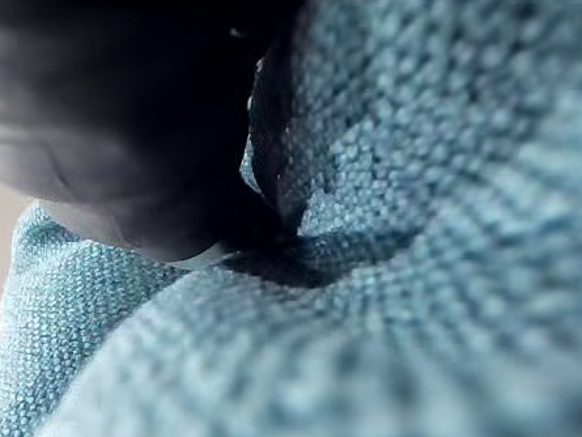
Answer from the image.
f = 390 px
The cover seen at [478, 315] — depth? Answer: Depth: 0.041 metres.
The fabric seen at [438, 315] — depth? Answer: Depth: 0.043 metres.
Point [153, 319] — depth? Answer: Depth: 0.055 metres.
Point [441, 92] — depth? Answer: Depth: 0.046 metres.
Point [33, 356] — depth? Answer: Depth: 0.075 metres.
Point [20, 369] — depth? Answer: Depth: 0.074 metres.
